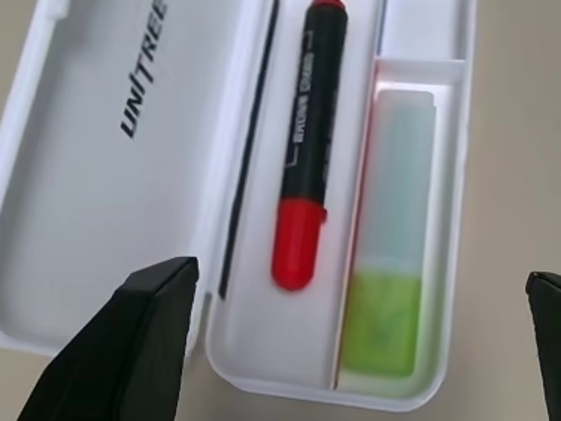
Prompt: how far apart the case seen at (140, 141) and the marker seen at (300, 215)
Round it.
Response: 6cm.

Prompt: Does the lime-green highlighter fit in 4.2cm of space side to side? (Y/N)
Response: Y.

